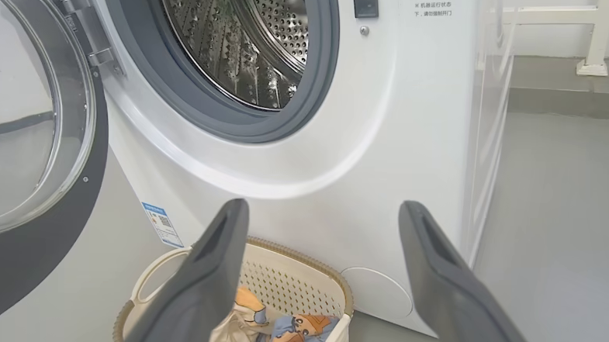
Input: What distance separates the metal hinge at [89, 29] from the camera?
Output: 21.0 in.
Input: please estimate depth for the spot at pixel [453, 56]
Output: 12.2 in.
Input: How much more distant from the viewpoint is the spot at pixel [261, 32] than the spot at pixel [248, 333]?
Output: 8.4 in.
Input: At what distance from the camera does the spot at pixel [387, 329] appear?
Output: 22.7 in.
Input: distance from camera to the spot at pixel [176, 304]?
Output: 2.9 in.
Input: Give an estimate of the distance between the metal hinge at [89, 29] and the spot at pixel [248, 333].
Output: 18.9 in.
